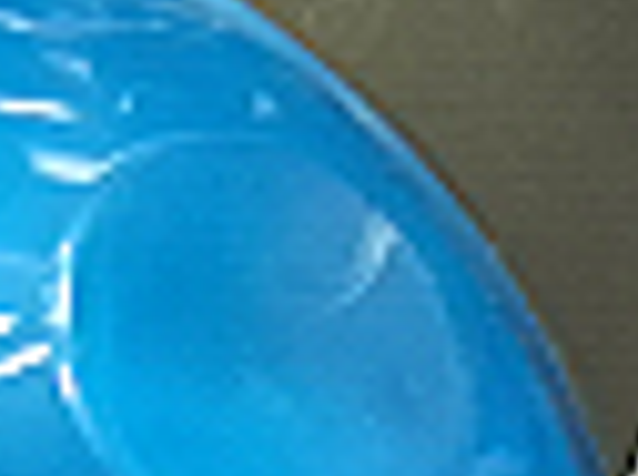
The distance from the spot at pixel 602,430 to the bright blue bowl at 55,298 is 296 mm.
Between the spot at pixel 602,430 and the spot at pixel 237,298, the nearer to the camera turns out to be the spot at pixel 237,298.
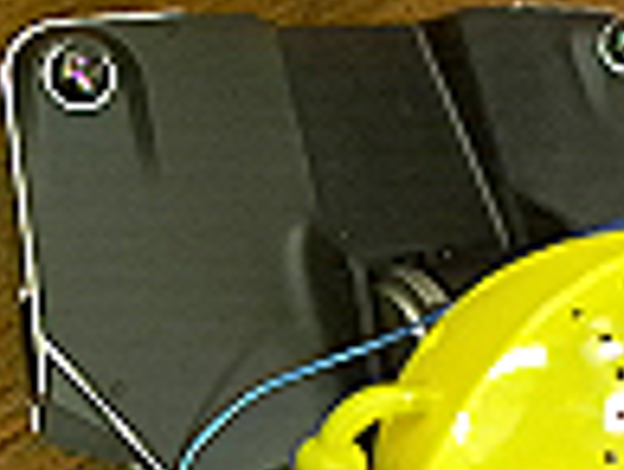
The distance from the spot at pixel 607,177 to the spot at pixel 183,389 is 454 mm.
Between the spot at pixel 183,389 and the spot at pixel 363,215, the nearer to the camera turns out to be the spot at pixel 183,389.
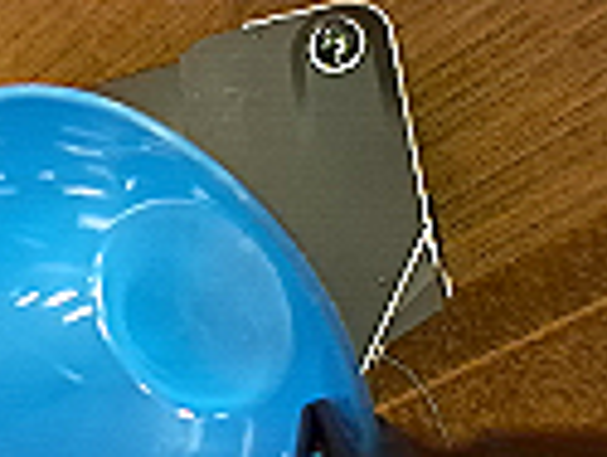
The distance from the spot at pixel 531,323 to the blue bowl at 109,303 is 620 mm.
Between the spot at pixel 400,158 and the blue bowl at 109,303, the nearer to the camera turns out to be the blue bowl at 109,303.
